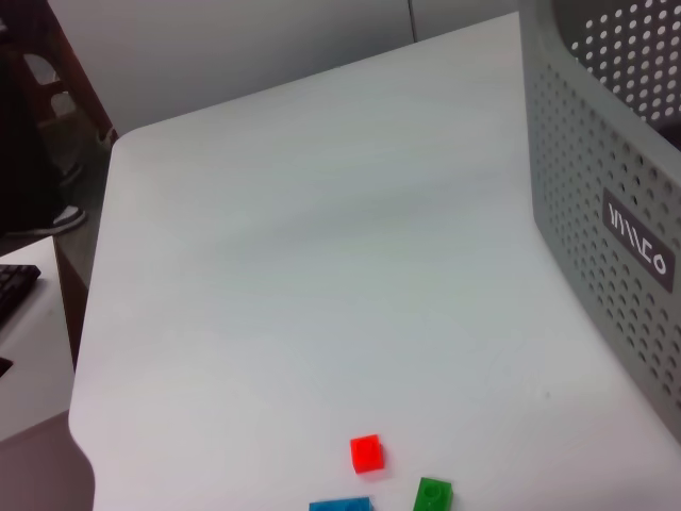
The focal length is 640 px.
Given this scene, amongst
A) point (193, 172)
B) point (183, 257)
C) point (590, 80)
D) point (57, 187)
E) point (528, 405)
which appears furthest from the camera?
point (57, 187)

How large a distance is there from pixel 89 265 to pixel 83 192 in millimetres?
403

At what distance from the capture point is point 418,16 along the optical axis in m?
0.73

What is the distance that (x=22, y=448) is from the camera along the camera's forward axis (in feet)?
2.31

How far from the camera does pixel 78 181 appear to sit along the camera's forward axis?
2.11 m

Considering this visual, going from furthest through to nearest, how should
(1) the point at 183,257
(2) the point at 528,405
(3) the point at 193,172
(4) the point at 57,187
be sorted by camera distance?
(4) the point at 57,187, (3) the point at 193,172, (1) the point at 183,257, (2) the point at 528,405

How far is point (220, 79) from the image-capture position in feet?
2.52

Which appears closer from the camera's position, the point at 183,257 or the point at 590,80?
the point at 590,80

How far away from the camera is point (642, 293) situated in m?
0.29

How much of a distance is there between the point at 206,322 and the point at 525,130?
29.6 centimetres

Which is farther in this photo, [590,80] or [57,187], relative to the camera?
[57,187]

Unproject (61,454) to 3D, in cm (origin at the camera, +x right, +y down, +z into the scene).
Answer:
(-31.8, 21.7, 72.5)

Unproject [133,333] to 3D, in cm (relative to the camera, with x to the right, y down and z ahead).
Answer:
(-15.3, 5.4, 46.5)

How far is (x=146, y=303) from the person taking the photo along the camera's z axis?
0.48 metres

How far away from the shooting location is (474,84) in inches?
23.73

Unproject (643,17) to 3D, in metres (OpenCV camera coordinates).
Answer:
(0.184, -0.150, 0.403)

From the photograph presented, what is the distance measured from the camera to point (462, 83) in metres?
0.61

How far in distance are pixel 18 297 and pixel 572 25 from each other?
747 mm

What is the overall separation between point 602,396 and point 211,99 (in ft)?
1.97

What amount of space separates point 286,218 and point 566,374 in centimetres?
25.5

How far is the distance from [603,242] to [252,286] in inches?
9.84

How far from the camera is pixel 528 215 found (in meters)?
0.46

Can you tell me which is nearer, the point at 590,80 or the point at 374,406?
the point at 590,80
